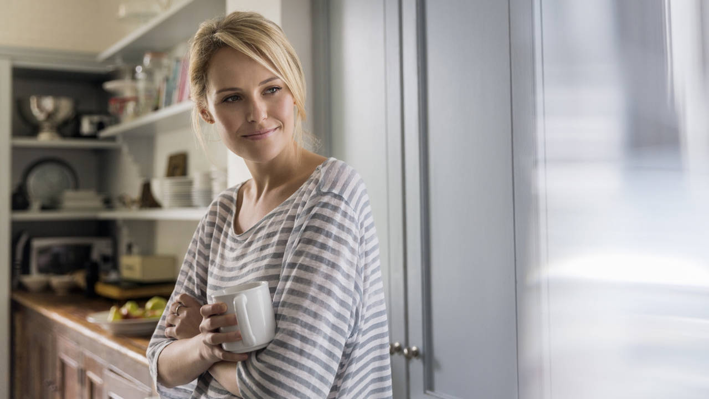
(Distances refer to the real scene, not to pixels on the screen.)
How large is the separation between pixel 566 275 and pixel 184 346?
66cm

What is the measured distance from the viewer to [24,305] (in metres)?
3.04

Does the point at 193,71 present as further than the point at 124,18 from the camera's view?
No

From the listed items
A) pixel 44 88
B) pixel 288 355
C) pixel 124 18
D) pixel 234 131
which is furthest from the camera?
pixel 44 88

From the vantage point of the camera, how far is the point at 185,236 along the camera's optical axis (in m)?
2.86

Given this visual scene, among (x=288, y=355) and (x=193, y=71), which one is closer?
(x=288, y=355)

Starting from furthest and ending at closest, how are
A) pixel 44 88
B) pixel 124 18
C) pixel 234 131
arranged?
pixel 44 88 > pixel 124 18 > pixel 234 131

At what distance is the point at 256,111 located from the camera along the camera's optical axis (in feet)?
3.20

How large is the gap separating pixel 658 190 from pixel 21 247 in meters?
3.25

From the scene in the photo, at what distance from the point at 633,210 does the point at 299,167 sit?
1.74ft

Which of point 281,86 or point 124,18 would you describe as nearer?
point 281,86

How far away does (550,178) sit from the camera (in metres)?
1.12

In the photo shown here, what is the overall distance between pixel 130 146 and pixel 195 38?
2340 millimetres

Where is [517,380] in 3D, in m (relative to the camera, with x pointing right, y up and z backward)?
(0.30, -0.34, -1.18)

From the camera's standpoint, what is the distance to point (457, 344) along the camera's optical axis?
1312 mm

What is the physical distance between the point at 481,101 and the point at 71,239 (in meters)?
2.90

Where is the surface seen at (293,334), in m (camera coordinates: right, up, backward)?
(-0.08, -0.18, -0.85)

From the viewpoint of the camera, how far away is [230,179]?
6.11ft

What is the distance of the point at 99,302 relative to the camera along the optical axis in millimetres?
2885

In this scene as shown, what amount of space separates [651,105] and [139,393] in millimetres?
1614

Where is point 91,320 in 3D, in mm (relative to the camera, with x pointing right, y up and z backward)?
(-928, -428, -2230)

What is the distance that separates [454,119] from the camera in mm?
1307

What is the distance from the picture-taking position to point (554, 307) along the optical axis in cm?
111
